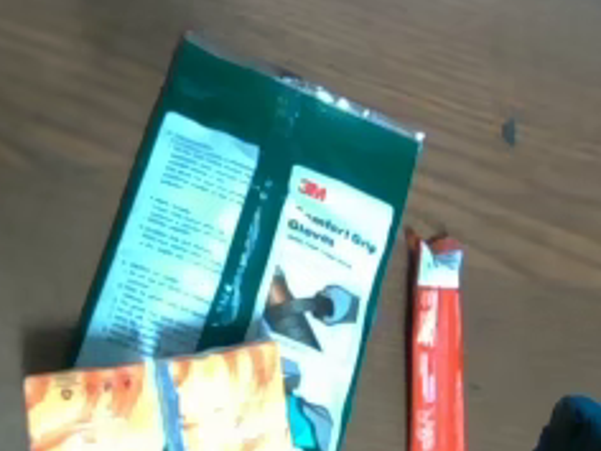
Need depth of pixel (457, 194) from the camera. Approx. 47.4 centimeters.
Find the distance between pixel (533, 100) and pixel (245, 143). Approx. 18.8 centimeters.
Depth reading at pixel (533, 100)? Approx. 51.0 centimeters.
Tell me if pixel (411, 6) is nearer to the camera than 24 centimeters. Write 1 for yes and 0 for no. 0
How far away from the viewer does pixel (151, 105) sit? Approx. 41.3 centimeters.
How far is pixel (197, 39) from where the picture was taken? Approx. 42.9 centimeters.
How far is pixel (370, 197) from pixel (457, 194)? Approx. 5.8 centimeters.
